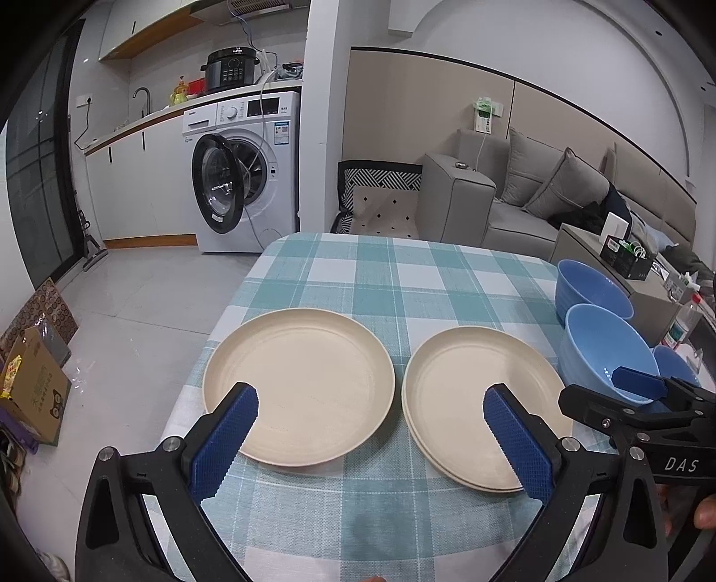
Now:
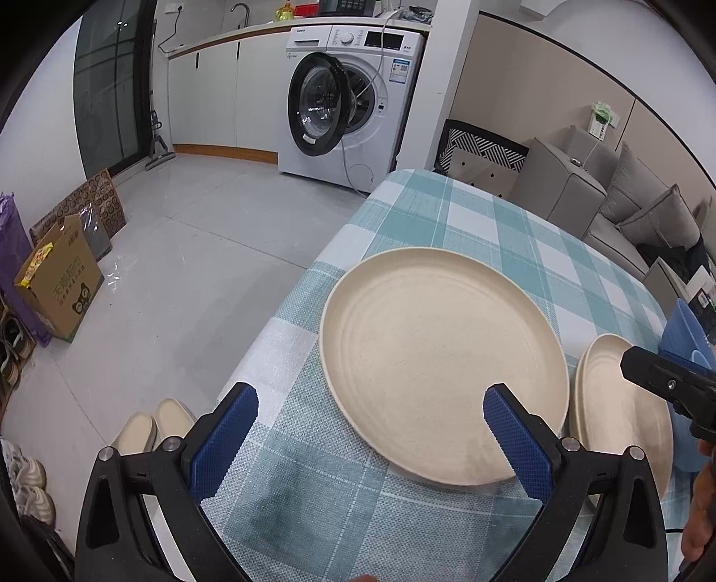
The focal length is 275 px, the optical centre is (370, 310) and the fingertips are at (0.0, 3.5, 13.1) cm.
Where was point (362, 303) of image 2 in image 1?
[234, 363]
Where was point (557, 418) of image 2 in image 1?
[382, 409]
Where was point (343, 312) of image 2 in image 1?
[220, 373]
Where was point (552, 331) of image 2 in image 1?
[380, 344]
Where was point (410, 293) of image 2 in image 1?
[267, 347]
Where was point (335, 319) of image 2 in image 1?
[215, 379]
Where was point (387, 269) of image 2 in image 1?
[247, 335]
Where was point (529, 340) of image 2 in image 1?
[364, 357]
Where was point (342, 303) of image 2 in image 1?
[218, 367]
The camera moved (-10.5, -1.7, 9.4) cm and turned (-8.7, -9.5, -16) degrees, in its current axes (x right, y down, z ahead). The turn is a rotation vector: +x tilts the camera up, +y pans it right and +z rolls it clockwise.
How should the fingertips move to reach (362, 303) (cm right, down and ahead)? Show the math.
Match in image 1: (234, 363)
Lens distortion: too large to triangulate
Depth ≈ 21.2 cm
Right of the camera = (x - centre x) × depth / focal length = (362 - 370) × 21.2 / 275 = -0.6 cm
Down from the camera = (y - centre y) × depth / focal length = (303 - 310) × 21.2 / 275 = -0.5 cm
From the fingertips = (right, down, depth) - fingertips = (-0.6, -0.5, 21.2) - (0.0, 3.5, 13.1) = (-0.6, -4.0, 8.1) cm
Between the fingers? no
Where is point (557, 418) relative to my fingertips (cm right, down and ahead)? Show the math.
Match in image 1: (382, 409)
Lens distortion: too large to triangulate
Depth ≈ 15.3 cm
Right of the camera ≈ 13.6 cm
Down from the camera ≈ 7.8 cm
From the fingertips = (right, down, depth) - fingertips = (13.6, 7.8, 15.3) - (0.0, 3.5, 13.1) = (13.6, 4.3, 2.2) cm
Between the fingers? no
